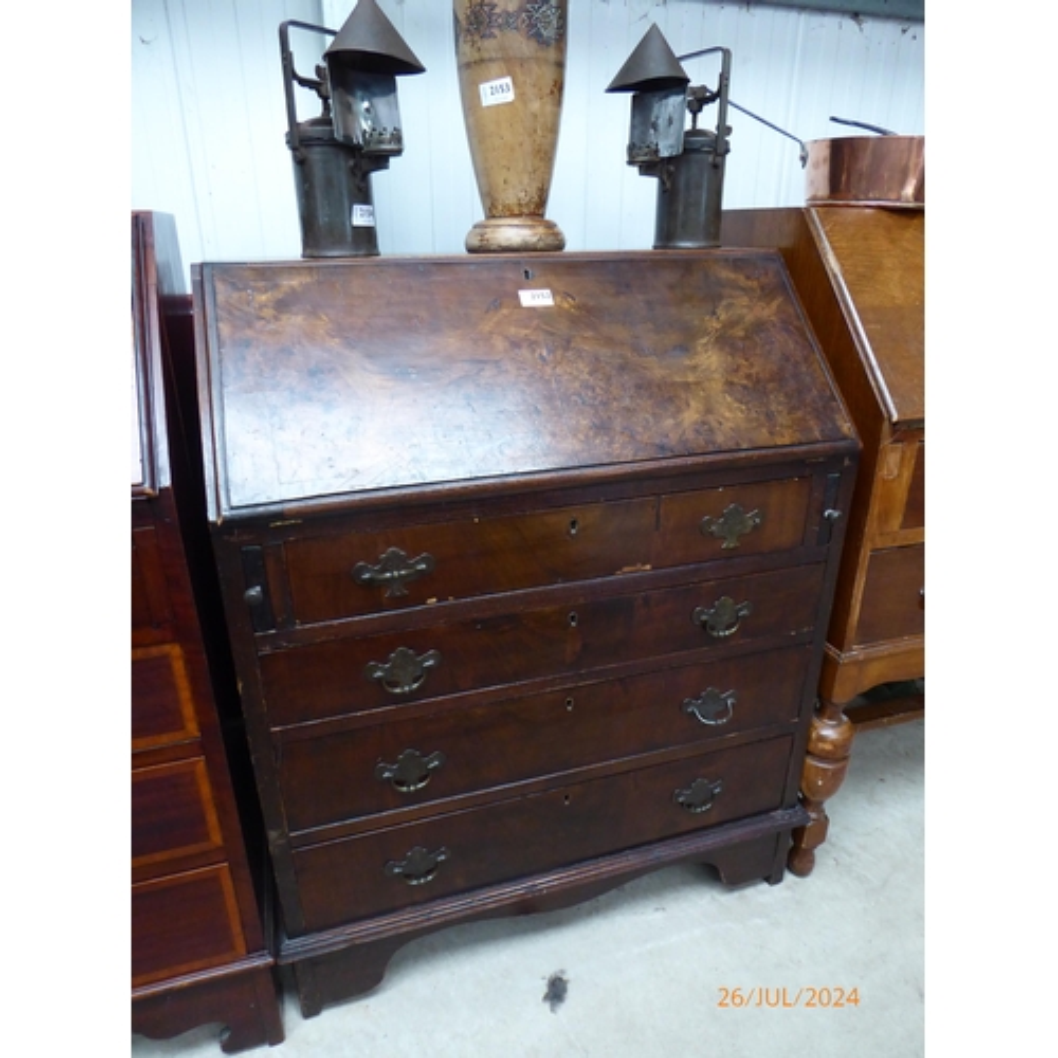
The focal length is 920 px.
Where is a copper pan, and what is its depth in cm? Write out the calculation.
Location: (866, 170)
Endpoints: (805, 174), (923, 170)
Apparent size = sqrt((923 - 805)^2 + (174 - 170)^2) = 118 px
Actual size: about 15.0 cm
Distance = focal length * actual size / apparent size = 920 * 15.0 / 118 = 116.9 cm
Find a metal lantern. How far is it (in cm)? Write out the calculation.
Location: (678, 142)
Endpoints: (654, 26), (697, 248)
Apparent size = sqrt((697 - 654)^2 + (248 - 26)^2) = 226 px
Actual size: about 27.7 cm
Distance = focal length * actual size / apparent size = 920 * 27.7 / 226 = 112.8 cm
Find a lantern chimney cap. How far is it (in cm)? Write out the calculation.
Location: (650, 66)
Endpoints: (606, 89), (673, 53)
Apparent size = sqrt((673 - 606)^2 + (89 - 53)^2) = 76 px
Actual size: about 9.0 cm
Distance = focal length * actual size / apparent size = 920 * 9.0 / 76 = 108.9 cm
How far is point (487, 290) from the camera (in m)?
1.03
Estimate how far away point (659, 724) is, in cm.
114.5
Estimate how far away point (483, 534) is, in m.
0.96
